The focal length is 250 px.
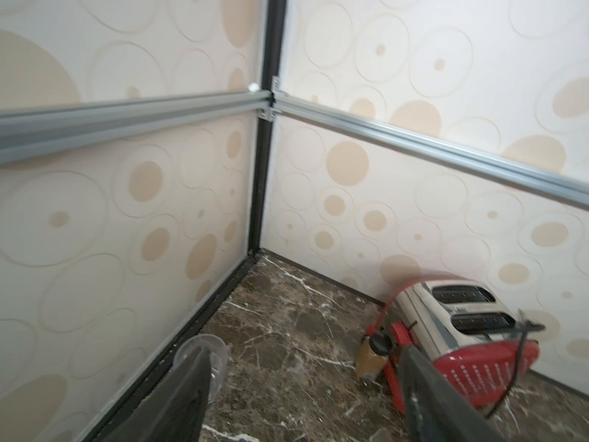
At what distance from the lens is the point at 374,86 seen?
50.1cm

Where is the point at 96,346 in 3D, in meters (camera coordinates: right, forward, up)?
(-0.303, 0.391, -0.179)

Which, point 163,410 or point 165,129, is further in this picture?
point 165,129

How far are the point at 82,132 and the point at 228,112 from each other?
23.6 centimetres

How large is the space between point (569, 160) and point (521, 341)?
320 millimetres

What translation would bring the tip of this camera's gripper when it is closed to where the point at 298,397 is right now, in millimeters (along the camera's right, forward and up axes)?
(5, 381, -267)

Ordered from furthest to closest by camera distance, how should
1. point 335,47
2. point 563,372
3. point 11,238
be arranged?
point 563,372 > point 335,47 > point 11,238

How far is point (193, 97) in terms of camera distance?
37.1 cm

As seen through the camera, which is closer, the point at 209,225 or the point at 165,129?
the point at 165,129

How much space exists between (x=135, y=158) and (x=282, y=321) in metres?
0.440

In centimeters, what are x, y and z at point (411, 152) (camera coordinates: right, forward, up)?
(25.7, 53.4, 14.1)

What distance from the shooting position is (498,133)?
0.456 metres

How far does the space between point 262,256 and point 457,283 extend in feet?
1.685

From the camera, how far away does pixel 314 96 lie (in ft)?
1.818

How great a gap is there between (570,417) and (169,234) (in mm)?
936

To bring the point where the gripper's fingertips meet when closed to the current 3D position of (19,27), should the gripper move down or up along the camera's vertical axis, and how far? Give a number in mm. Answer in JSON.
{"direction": "up", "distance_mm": 197}

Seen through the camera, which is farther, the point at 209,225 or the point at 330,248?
the point at 330,248

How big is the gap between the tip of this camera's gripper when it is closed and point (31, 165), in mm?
310

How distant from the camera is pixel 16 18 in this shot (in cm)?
20.4

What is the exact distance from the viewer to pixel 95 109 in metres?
0.258

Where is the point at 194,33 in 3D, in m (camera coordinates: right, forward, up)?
(-0.142, 0.359, 0.251)

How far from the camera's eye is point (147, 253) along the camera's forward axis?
42.2 cm

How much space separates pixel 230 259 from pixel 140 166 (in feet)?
1.397

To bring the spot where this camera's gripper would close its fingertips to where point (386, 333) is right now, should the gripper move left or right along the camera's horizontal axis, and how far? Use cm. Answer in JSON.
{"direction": "right", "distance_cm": 19.5}

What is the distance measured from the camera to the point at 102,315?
38.0cm

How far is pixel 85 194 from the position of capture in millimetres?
300

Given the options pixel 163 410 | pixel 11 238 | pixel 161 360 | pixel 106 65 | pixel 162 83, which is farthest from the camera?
pixel 161 360
